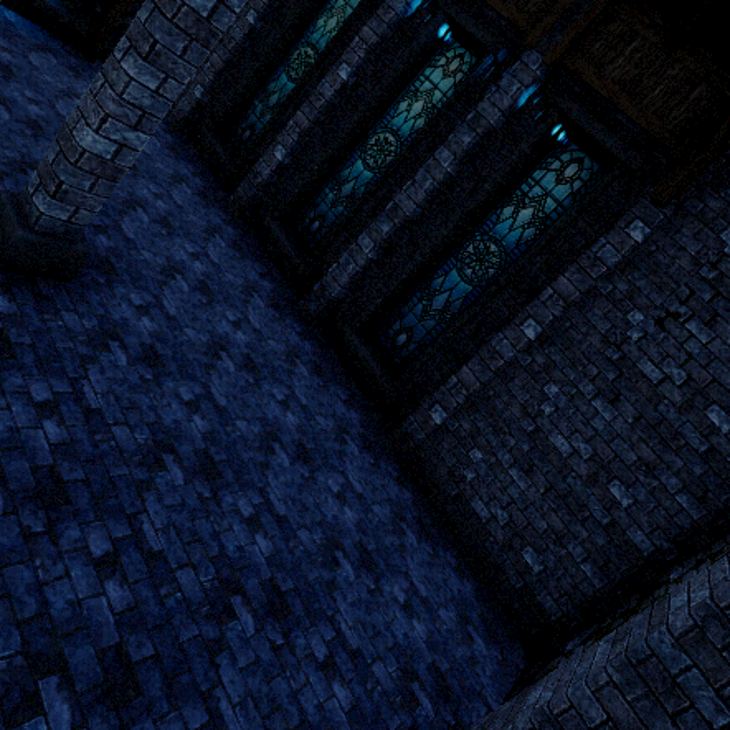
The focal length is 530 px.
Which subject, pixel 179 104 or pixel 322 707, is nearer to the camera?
pixel 322 707

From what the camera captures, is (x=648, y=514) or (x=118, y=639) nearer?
(x=118, y=639)

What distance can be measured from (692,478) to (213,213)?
357 inches

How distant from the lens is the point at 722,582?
11.7 feet

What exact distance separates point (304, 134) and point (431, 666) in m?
8.97

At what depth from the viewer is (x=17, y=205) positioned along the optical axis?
18.6 ft

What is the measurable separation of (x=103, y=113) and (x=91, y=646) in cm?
437

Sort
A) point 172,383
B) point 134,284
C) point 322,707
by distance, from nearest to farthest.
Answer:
point 322,707 → point 172,383 → point 134,284

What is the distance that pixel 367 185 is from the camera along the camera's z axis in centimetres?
973

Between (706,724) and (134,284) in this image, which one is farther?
(134,284)

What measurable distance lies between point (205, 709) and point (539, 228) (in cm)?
711

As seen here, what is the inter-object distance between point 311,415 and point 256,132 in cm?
697

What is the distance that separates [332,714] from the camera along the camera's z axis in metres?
4.67

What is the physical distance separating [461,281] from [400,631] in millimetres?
5197

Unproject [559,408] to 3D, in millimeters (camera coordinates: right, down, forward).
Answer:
(2749, 601, 7201)

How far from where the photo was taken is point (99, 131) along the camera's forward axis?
5.08m

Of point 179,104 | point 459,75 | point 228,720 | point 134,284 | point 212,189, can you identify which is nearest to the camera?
point 228,720

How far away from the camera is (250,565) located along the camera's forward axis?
17.0 ft

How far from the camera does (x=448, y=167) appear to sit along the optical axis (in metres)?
8.26

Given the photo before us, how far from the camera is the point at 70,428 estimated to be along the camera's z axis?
491 cm

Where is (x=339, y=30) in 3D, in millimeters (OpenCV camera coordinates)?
(-450, -6407, 9846)

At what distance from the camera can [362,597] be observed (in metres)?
5.86

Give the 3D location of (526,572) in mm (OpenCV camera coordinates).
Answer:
(2288, 2878, 7360)
